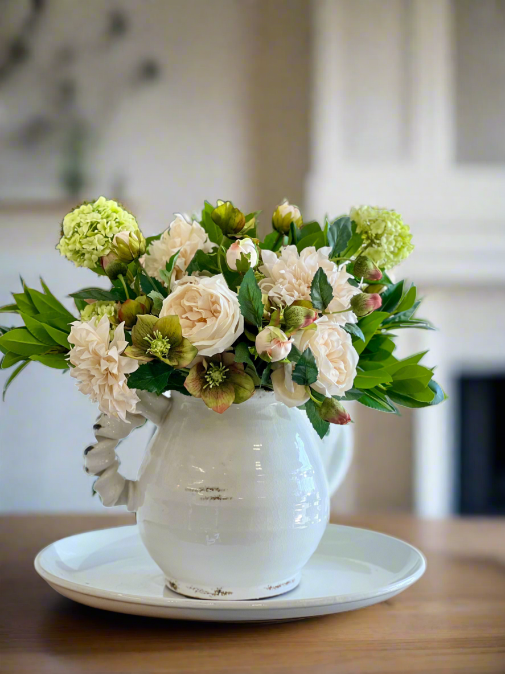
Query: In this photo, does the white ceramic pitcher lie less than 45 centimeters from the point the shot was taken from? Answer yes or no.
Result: No.
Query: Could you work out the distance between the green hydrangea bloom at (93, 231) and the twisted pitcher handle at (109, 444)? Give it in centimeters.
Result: 22.7 centimeters.
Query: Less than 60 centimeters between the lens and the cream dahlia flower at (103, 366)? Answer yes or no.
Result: No.
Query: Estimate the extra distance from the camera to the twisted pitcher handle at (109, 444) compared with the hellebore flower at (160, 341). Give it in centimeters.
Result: 15.0 centimeters.
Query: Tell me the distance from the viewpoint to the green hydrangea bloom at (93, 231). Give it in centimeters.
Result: 101.8 centimeters.
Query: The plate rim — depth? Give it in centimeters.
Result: 99.1 centimeters.
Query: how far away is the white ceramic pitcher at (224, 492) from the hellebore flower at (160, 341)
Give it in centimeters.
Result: 18.1 centimeters.
